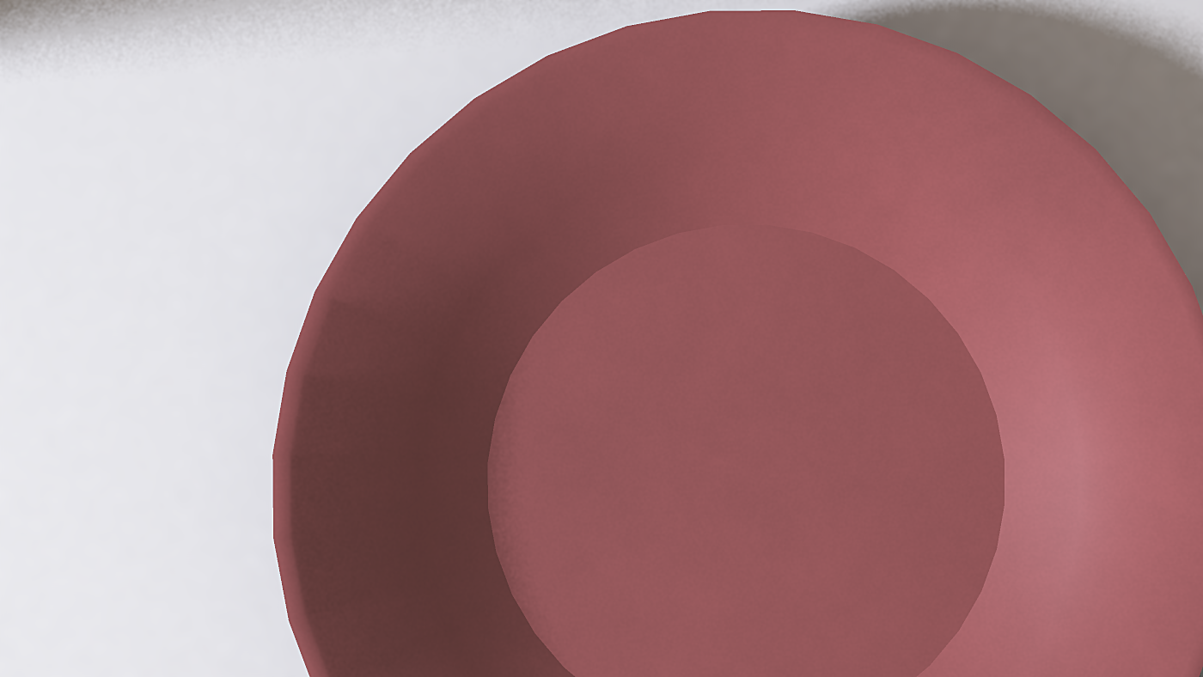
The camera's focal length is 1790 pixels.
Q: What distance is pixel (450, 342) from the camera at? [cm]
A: 35.1 cm
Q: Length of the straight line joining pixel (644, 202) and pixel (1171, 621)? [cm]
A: 12.9 cm
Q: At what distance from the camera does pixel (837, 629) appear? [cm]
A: 35.7 cm
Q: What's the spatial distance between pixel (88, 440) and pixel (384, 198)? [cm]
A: 8.2 cm
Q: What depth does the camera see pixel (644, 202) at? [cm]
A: 35.2 cm
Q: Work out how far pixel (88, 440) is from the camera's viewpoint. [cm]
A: 36.1 cm
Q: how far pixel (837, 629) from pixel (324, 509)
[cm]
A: 10.5 cm
